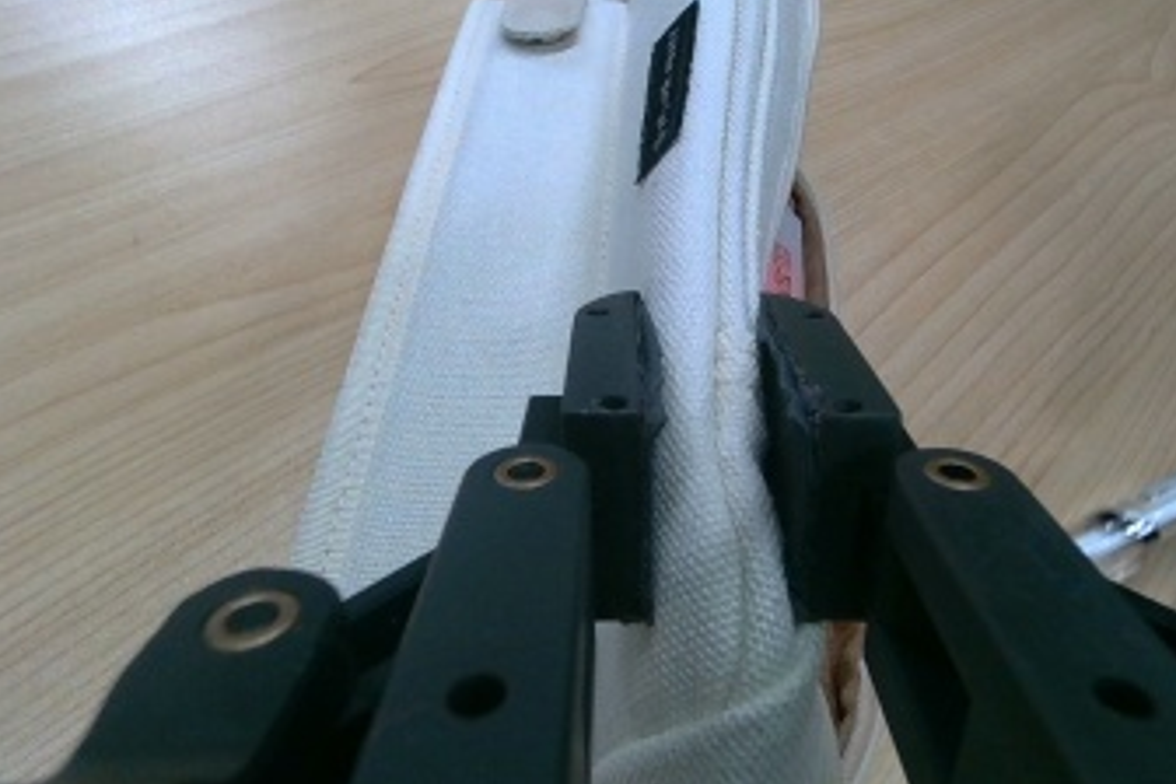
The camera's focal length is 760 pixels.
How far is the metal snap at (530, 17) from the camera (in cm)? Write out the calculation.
Actual size ~ 2.6 cm
Opposite edges: (502, 17), (582, 17)
Size in pixels = 582 - 502 = 80 px
Distance = focal length * actual size / size in pixels = 760 * 2.6 / 80 = 24.7 cm
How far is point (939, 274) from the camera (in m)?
0.246
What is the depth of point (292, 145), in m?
0.225
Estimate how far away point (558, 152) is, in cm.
21.9
